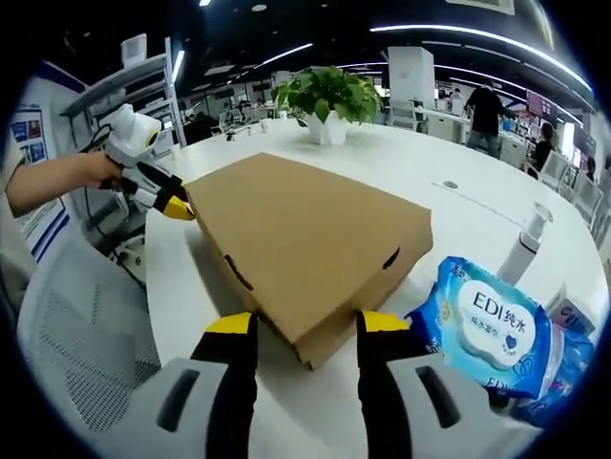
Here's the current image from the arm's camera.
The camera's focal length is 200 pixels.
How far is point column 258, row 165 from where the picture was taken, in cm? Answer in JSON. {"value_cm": 27.7}
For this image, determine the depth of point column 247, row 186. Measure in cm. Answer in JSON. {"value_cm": 22.4}
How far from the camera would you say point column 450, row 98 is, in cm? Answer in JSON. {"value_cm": 338.7}
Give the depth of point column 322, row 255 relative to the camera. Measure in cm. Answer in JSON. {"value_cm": 12.5}
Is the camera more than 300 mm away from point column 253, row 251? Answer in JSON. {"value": false}
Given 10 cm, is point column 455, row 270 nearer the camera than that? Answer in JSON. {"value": false}
